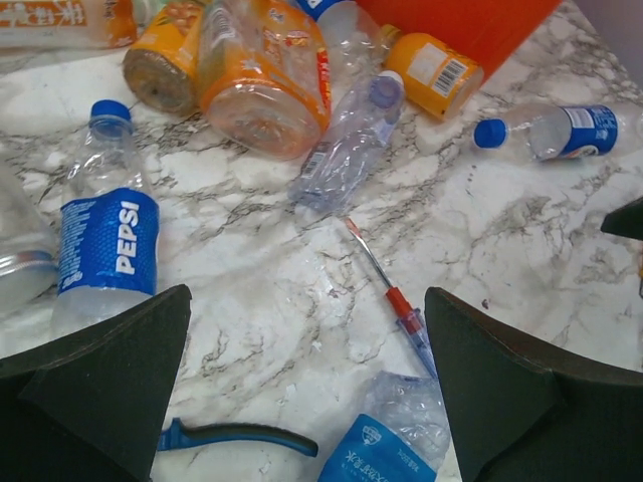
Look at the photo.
Stretching a string straight from the camera to each, which of the crushed blue-label bottle at [111, 230] or the orange bottle at [440, 77] needs less string?
The crushed blue-label bottle.
Answer false or true: the orange bottle at [440, 77] is to the left of the crushed blue-label bottle at [111, 230].
False.
Is a small leftward camera yaw a good way to centre the crushed blue-label bottle at [111, 230]?
Yes.
Which way, left or right, is the correct direction to pan the camera to centre the orange bottle at [440, 77]?
Right.
